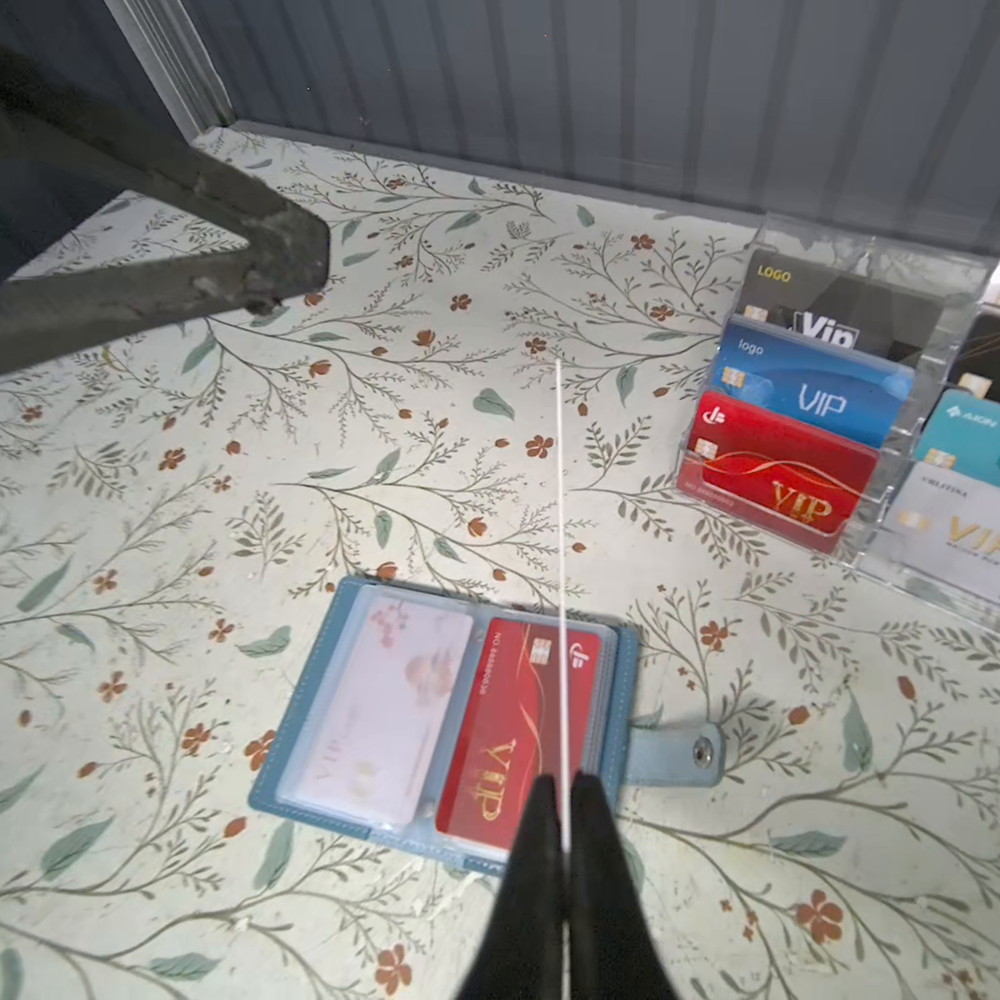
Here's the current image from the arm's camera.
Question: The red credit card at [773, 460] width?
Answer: 4.6 cm.

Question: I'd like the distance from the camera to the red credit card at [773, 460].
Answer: 27.9 cm.

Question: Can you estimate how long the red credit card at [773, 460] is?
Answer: 8.6 cm.

